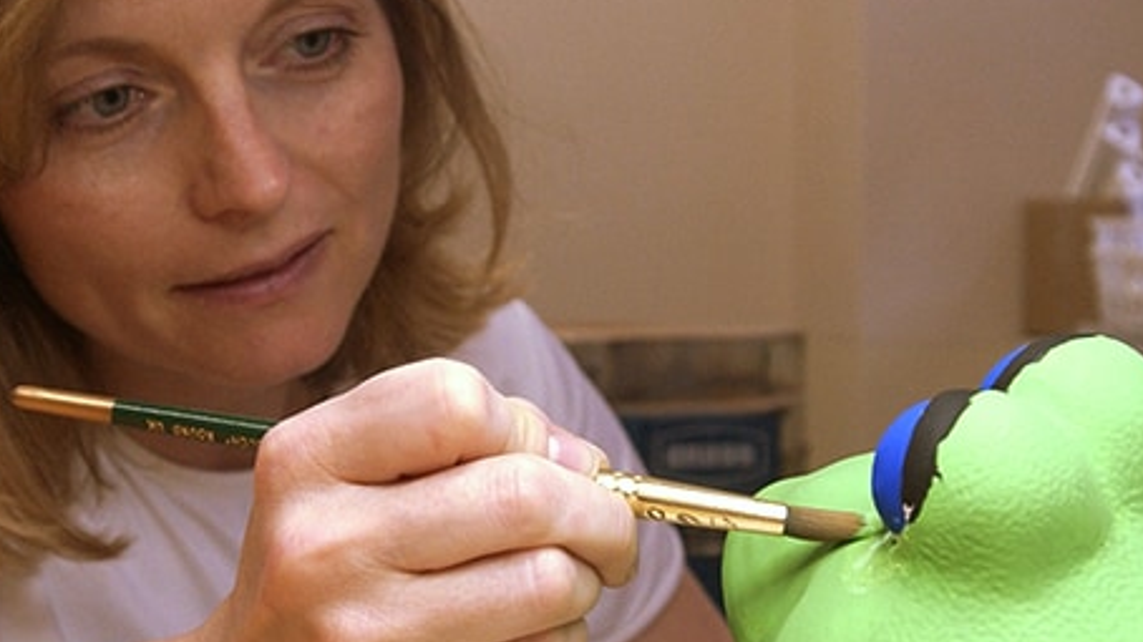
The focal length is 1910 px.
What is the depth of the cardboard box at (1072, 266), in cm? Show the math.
Edge pixels: (1064, 196), (1064, 333)
Actual size ≈ 11.9 cm
Size in pixels = 333 − 196 = 137 px
Depth = focal length × actual size ÷ size in pixels = 1910 × 11.9 ÷ 137 = 165.9 cm
